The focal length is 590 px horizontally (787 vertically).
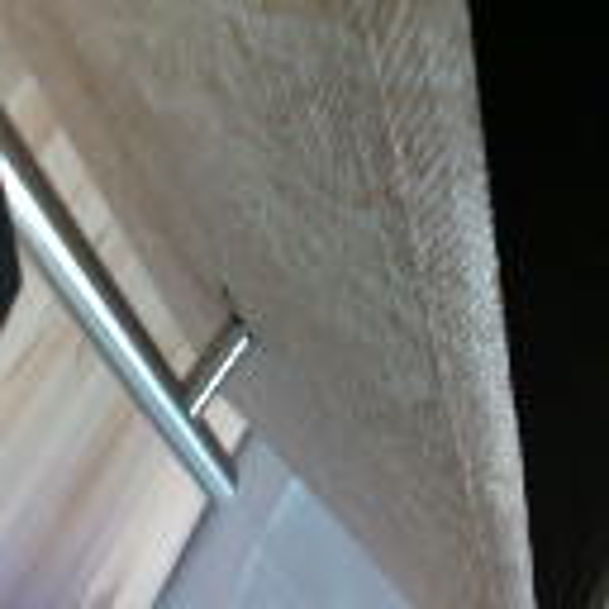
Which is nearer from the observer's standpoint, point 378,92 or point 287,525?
point 378,92

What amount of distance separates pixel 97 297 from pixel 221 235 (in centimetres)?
3.3

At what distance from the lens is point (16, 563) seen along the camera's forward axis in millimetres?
509

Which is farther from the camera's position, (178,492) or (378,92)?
(178,492)

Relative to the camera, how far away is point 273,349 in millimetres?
168

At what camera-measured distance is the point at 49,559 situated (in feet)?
1.732

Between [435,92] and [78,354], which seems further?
[78,354]

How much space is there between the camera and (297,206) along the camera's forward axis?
0.096 metres

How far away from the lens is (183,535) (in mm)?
628

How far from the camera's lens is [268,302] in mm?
144

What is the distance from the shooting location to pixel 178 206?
16.2 centimetres

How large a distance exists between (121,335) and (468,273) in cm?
10.4

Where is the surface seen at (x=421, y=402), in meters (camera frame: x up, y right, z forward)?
(-0.013, 0.020, 0.103)

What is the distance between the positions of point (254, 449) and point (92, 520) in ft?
0.585

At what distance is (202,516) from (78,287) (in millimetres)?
533

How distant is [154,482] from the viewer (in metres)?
0.588

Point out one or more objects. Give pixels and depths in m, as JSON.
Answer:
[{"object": "silver bar handle", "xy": [121, 311], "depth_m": 0.151}]

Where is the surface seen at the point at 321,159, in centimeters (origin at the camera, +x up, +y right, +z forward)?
(1.5, 0.2, 8.0)
